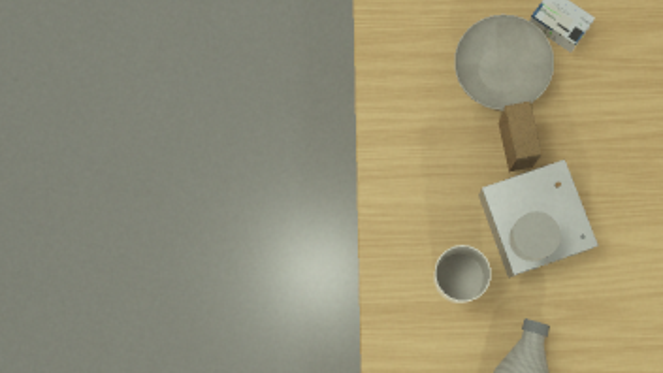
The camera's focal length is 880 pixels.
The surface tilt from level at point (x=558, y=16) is 1°.
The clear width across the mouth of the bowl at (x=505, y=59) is 11.8 centimeters.
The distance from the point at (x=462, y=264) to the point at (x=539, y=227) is 14.1 centimeters.
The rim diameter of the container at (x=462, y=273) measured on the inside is 5.8 centimeters.
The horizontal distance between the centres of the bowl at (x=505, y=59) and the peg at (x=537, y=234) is 21.8 centimeters.
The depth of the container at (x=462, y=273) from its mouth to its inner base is 10.3 centimeters.
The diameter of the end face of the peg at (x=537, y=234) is 5.0 centimeters.
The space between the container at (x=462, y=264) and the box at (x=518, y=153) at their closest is 11.2 centimeters.
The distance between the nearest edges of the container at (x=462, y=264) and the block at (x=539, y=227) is 2.5 centimeters.
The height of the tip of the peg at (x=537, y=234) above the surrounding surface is 5.0 centimeters.
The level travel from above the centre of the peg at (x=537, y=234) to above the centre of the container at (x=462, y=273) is 8.9 centimeters.
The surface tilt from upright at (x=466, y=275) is 90°.
